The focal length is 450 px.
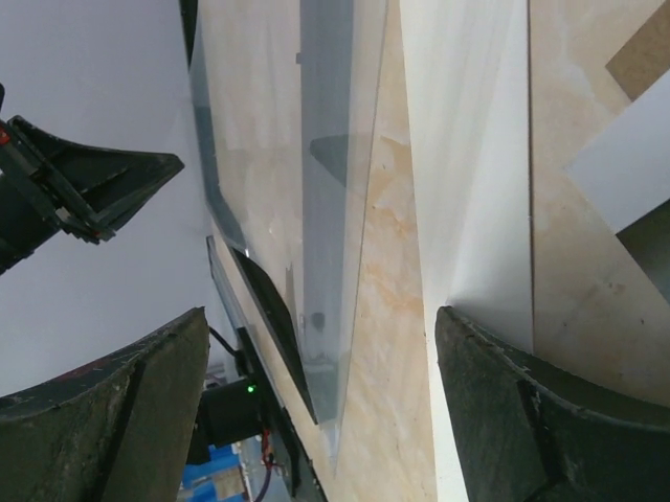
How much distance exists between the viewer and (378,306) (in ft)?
0.650

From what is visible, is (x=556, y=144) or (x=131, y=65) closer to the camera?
(x=556, y=144)

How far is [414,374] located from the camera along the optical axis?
0.180m

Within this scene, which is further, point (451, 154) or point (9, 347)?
point (9, 347)

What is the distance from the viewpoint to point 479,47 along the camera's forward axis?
11.2cm

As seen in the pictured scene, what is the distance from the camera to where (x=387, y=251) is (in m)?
0.180

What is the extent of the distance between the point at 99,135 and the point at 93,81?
6.7 cm

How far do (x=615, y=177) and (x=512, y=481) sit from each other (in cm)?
6.3

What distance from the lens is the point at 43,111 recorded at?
0.540m

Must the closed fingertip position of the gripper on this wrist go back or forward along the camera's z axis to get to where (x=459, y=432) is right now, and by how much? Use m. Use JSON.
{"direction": "back", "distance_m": 0.025}

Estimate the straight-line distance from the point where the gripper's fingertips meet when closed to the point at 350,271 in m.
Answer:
0.071

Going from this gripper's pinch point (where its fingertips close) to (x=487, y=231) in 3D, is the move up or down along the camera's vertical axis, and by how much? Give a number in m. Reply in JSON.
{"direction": "up", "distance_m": 0.027}

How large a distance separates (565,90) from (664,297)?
0.045 m

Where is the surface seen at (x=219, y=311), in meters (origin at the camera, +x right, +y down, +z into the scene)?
(-0.192, 0.100, 0.752)

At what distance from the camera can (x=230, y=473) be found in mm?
818

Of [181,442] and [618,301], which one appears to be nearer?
[618,301]

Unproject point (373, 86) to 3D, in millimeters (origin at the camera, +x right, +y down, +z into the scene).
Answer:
(14, -60, 164)

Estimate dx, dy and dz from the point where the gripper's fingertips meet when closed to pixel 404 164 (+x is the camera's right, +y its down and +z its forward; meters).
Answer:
(0.028, -0.051, 0.006)

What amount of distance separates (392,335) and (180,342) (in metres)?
0.098

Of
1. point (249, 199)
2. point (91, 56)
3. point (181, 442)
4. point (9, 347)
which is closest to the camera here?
point (181, 442)

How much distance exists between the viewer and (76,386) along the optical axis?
0.271ft

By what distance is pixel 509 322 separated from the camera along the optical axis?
4.85 inches

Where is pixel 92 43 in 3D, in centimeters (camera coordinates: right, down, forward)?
(-28.5, -24.5, 52.9)

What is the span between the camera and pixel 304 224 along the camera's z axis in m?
0.268

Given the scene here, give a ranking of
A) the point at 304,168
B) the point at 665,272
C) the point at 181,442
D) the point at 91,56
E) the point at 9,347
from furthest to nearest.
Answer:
the point at 9,347 > the point at 91,56 > the point at 304,168 > the point at 181,442 > the point at 665,272

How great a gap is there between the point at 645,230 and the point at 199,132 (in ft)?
1.862

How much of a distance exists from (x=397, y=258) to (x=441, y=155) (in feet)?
0.163
